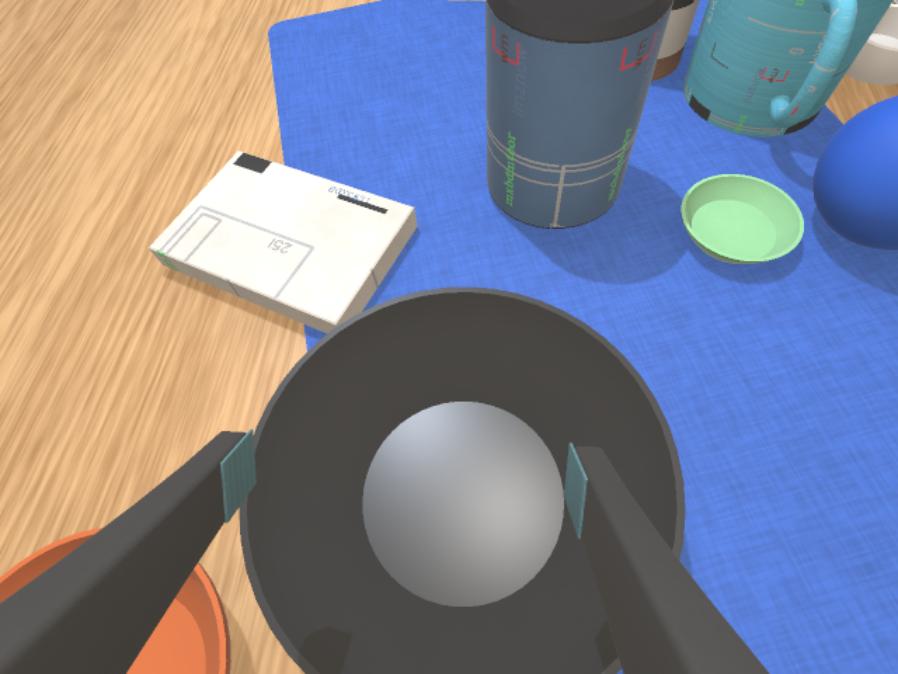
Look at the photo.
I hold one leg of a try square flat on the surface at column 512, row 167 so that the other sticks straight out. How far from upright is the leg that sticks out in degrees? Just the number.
90

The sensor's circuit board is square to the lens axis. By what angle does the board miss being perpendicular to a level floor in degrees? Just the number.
60

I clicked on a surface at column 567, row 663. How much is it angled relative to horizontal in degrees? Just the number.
55

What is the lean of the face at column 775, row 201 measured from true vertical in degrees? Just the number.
31

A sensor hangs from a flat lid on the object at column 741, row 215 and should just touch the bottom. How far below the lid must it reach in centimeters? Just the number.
1.0

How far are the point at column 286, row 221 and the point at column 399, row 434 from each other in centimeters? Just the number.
13.2

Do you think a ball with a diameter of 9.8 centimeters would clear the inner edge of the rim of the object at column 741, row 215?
No.

